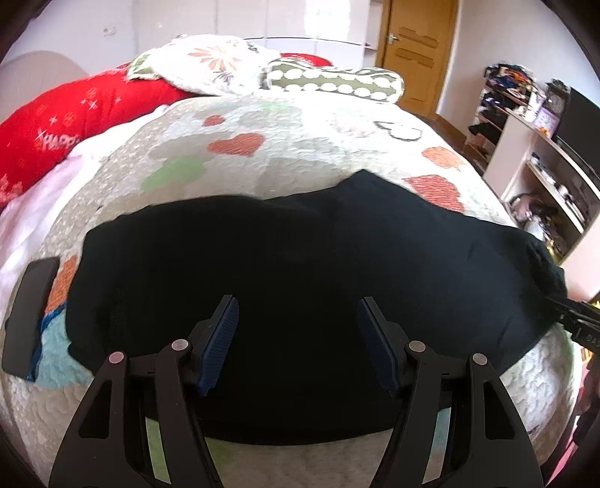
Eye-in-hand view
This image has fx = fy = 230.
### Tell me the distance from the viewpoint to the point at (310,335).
~5 inches.

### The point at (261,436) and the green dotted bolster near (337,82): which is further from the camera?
The green dotted bolster near (337,82).

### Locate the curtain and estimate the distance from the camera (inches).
No curtain visible.

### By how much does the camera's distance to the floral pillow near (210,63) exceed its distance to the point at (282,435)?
~15 inches.

